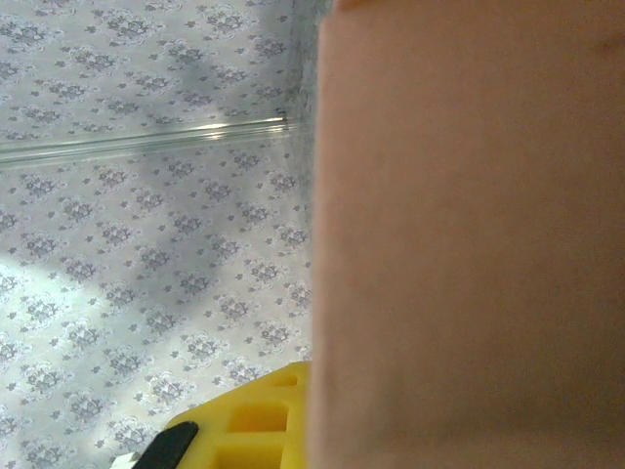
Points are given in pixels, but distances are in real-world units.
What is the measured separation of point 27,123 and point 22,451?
543 mm

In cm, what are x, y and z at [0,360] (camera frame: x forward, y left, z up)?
(63.0, 52.2, -20.8)

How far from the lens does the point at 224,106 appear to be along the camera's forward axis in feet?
2.38

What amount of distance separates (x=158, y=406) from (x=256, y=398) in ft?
2.19

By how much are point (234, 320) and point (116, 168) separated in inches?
14.87

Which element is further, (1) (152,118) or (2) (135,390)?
(1) (152,118)

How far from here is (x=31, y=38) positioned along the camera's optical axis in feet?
1.65

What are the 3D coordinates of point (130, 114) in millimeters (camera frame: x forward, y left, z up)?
(694, 336, 220)

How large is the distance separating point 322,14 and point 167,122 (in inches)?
17.83

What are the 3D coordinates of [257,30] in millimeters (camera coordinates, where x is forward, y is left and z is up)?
(561, 84, 302)

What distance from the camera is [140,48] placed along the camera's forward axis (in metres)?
0.55

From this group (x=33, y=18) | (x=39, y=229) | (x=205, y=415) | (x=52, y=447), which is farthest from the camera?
(x=39, y=229)

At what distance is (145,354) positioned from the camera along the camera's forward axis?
2.154 feet

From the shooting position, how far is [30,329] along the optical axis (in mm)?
648

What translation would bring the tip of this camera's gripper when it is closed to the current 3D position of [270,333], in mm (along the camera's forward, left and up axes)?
(597, 79, -143)

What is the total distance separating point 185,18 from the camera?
517 millimetres

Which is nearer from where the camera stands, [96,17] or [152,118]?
[96,17]

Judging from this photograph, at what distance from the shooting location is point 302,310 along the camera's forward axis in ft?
2.33

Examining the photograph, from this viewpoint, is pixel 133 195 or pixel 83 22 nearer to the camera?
pixel 83 22

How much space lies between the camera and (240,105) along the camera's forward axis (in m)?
0.73

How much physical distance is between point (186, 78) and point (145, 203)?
0.815 feet

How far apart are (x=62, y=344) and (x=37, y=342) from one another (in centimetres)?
4.2

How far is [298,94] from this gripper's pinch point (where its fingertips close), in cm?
56.6

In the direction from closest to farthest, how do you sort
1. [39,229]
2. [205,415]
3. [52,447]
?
[205,415] < [52,447] < [39,229]

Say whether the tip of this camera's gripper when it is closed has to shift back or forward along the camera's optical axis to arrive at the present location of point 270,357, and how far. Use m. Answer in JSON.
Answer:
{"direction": "forward", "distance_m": 0.586}

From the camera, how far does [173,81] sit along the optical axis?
2.071 feet

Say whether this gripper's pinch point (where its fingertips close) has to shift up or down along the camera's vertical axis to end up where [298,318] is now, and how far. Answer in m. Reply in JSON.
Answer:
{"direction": "down", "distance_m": 0.118}
